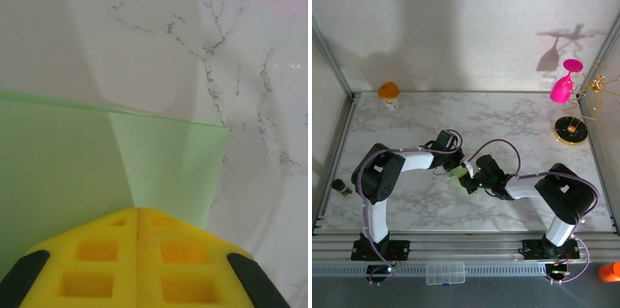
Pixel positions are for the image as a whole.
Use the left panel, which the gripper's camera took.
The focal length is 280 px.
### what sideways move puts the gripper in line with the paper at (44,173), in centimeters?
Should be 2.4 cm to the left.

